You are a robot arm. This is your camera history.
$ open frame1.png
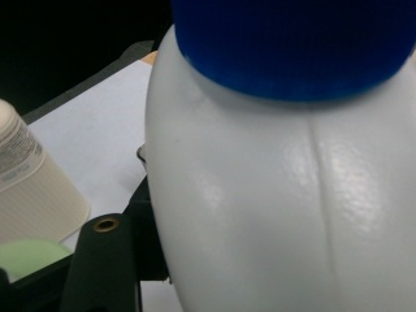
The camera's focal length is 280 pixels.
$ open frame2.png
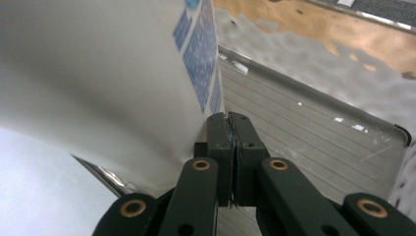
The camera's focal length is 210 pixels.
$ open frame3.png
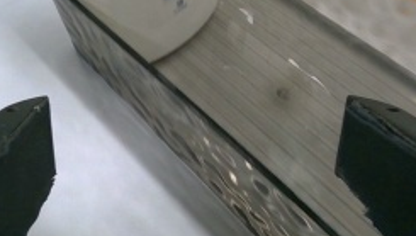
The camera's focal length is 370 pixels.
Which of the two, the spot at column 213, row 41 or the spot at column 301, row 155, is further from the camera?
the spot at column 213, row 41
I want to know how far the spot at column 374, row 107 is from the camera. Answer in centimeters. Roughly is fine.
9 cm
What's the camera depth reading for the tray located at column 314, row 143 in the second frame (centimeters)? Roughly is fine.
17 cm
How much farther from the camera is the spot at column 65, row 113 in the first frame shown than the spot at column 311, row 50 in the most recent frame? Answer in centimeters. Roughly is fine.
25 cm
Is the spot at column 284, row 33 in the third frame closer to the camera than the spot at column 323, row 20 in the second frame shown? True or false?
false
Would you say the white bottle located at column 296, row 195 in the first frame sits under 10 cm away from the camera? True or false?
true
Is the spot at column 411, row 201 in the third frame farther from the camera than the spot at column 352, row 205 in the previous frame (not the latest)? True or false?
true
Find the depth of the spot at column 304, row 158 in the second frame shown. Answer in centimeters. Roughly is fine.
16 cm
